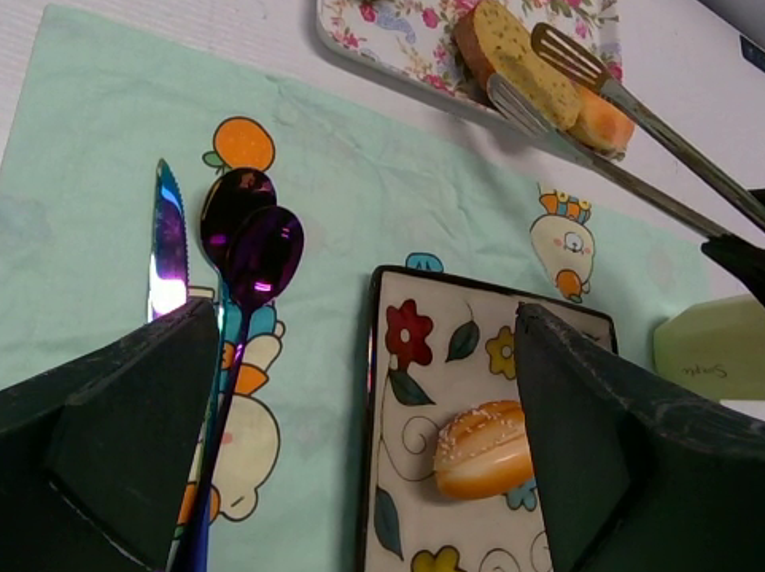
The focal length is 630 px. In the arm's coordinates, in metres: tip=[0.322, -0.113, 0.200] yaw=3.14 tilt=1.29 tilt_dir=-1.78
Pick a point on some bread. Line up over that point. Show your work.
Bread: at (532, 73)
Spot straight below the gripper: (150, 385)
Error right in the picture ≈ 0.227 m
Error up in the picture ≈ 0.233 m
Picture right, in the arm's axes = (cos(yaw), sin(yaw)) = (cos(3.14), sin(3.14)) = (-1.000, 0.002)
Picture up, in the arm's axes = (-sin(yaw), cos(yaw)) = (-0.002, -1.000)
Move = error right × picture right + error up × picture up = 0.227 × (-1.000, 0.002) + 0.233 × (-0.002, -1.000) = (-0.227, -0.233) m
Target = tip + move = (0.322, -0.113) + (-0.227, -0.233) = (0.095, -0.346) m
Length of the move = √((-0.227)² + (-0.233)²) = 0.325 m
Already lined up (within 0.02 m)? 0.325 ≥ 0.02, so no
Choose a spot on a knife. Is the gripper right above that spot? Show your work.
Knife: at (167, 240)
Spot straight below the gripper: (150, 385)
Error right in the picture ≈ -0.001 m
Error up in the picture ≈ 0.071 m
Picture right, in the arm's axes = (cos(yaw), sin(yaw)) = (cos(3.14), sin(3.14)) = (-1.000, 0.002)
Picture up, in the arm's axes = (-sin(yaw), cos(yaw)) = (-0.002, -1.000)
Move = error right × picture right + error up × picture up = -0.001 × (-1.000, 0.002) + 0.071 × (-0.002, -1.000) = (0.001, -0.071) m
Target = tip + move = (0.322, -0.113) + (0.001, -0.071) = (0.323, -0.184) m
Length of the move = √(0.001² + (-0.071)²) = 0.071 m
Lined up (within 0.02 m)? 0.071 ≥ 0.02, so no
